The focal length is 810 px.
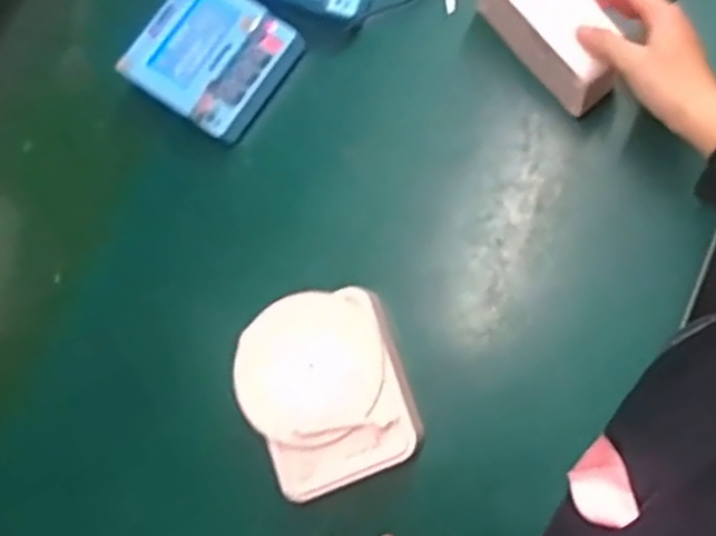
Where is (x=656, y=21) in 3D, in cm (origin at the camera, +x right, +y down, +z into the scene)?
(20.0, -16.6, 50.2)

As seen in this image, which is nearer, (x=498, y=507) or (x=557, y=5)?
(x=557, y=5)

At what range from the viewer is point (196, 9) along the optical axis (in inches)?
25.47

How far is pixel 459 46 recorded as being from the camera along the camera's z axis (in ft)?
2.11

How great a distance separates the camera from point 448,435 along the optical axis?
0.65 meters

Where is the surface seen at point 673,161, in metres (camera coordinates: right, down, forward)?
(0.261, -0.087, 0.631)

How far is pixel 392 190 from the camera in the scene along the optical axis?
0.67 metres

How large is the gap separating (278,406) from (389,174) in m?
0.20

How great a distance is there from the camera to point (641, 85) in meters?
0.49

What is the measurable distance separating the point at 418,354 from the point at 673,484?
0.945ft

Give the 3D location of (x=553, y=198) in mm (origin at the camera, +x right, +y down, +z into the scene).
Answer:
(155, -54, 621)

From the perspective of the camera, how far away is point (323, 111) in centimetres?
66.9

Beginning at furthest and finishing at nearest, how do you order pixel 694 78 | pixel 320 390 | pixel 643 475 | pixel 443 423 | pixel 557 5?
pixel 443 423, pixel 320 390, pixel 557 5, pixel 694 78, pixel 643 475

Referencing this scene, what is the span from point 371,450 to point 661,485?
0.23 m

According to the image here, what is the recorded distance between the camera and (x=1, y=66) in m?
0.73

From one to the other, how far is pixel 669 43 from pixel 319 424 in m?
0.35

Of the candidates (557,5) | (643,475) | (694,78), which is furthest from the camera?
(557,5)

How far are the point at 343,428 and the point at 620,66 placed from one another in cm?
31.1

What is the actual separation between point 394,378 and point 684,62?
29.6 cm

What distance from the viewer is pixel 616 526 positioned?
404 mm

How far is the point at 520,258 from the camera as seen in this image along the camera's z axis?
2.027 ft

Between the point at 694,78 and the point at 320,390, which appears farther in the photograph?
the point at 320,390

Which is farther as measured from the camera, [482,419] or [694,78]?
[482,419]
